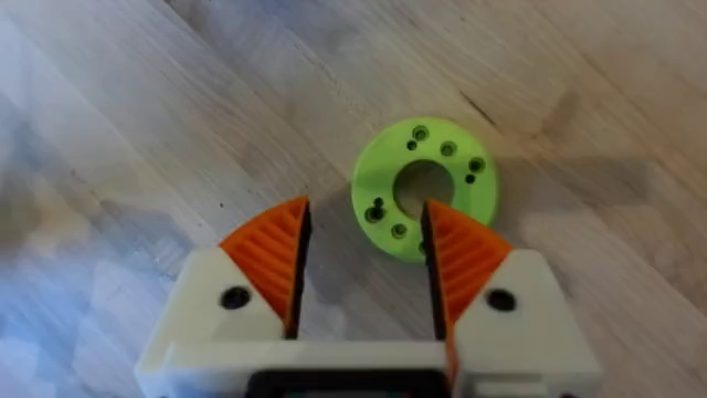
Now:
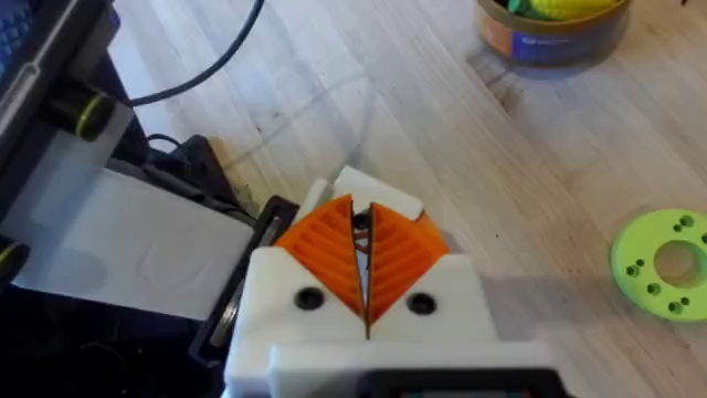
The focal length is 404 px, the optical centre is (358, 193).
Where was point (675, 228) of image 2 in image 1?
[409, 145]
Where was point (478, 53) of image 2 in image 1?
out of view
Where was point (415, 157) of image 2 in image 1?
[100, 123]
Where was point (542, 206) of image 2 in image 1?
[266, 152]
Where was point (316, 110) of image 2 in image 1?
out of view
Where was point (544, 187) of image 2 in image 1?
[262, 127]
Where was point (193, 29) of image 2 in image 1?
out of view
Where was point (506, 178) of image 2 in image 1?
[216, 125]
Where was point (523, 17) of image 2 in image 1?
out of view
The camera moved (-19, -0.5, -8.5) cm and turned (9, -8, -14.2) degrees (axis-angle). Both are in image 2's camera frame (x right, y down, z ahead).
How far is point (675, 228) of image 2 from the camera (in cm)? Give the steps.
Same point in image 1: (409, 145)
Lens distortion: small
Corrected for the turn = (409, 145) rotated by (-9, 8, 14.2) degrees = (470, 229)
Parallax in x = 470 - 675 = -205 px
Pixels from centre = 470 - 358 = 112 px
Depth = (focal length × move right - pixels from centre × move ahead) / parallax = (404 × (-19) - 112 × (-8.5)) / (-205) = (-7676 - (-952)) / (-205) = -6724 / (-205) = 32.8 cm
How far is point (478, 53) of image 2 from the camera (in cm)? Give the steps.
Same point in image 1: out of view, so can't triangulate
Estimated depth ≈ 41.0 cm
